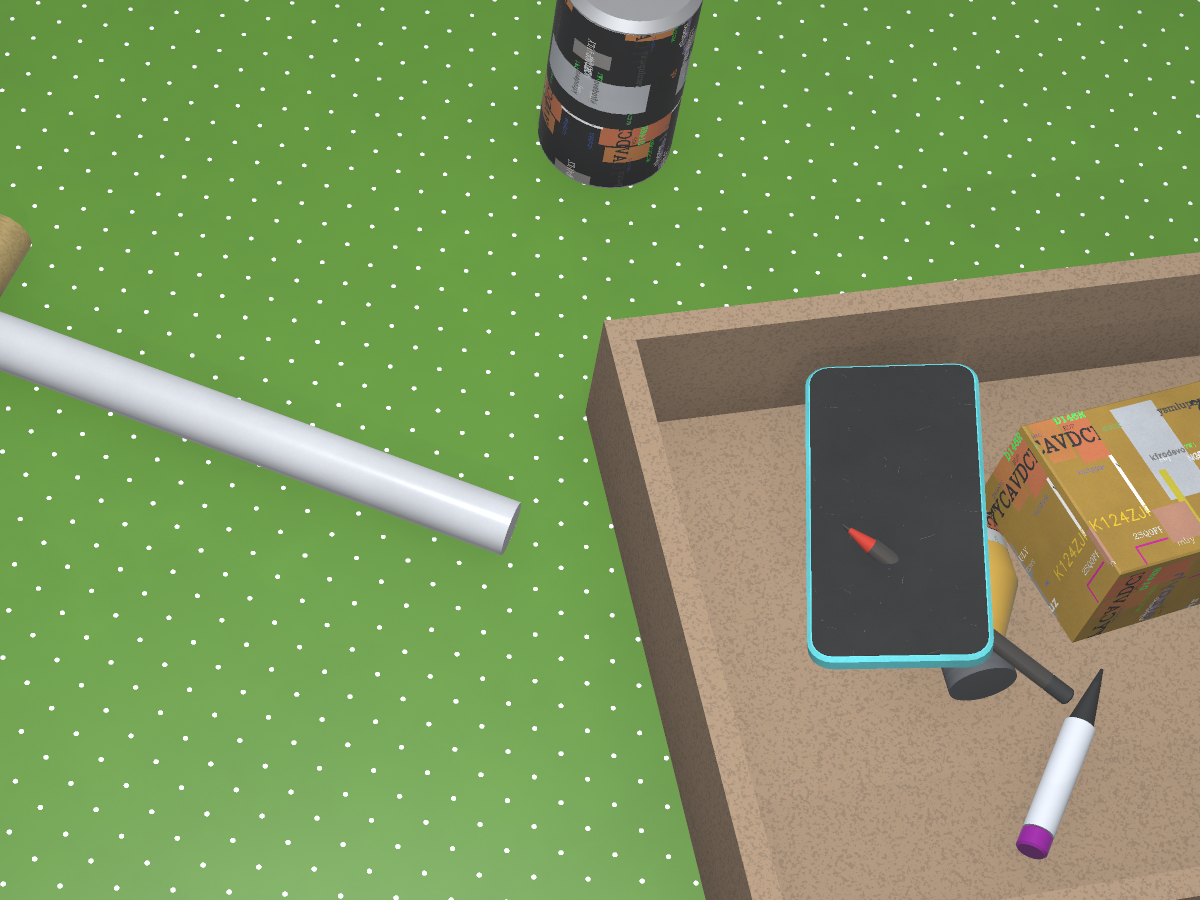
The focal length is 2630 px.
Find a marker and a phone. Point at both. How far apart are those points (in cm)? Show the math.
Marker: at (1060, 776), depth ≈ 111.8 cm
Phone: at (906, 499), depth ≈ 111.7 cm
Gap across the image ≈ 13.5 cm
Depth gap = 111.8 - 111.7 = 0.1 cm
Distance = √(gap across the image² + depth gap²) = √(13.5² + 0.1²) = 13.5 cm
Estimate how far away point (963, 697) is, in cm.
113.1
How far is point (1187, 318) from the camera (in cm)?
123.0
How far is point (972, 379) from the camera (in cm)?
115.4
